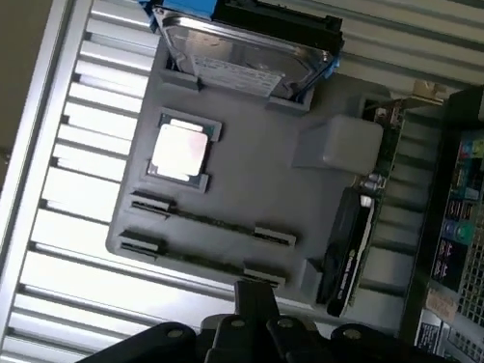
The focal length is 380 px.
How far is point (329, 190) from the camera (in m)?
0.341
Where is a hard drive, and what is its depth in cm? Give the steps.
Pixel: (241, 43)
Edge pixels: (150, 15), (333, 70)
Size in pixels = √((333 - 150)² + (70 - 15)²) = 191 px
Physical size ≈ 10.8 cm
Distance = focal length × physical size / size in pixels = 380 × 10.8 / 191 = 21.5 cm
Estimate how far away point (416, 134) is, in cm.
35.2
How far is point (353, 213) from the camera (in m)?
0.272
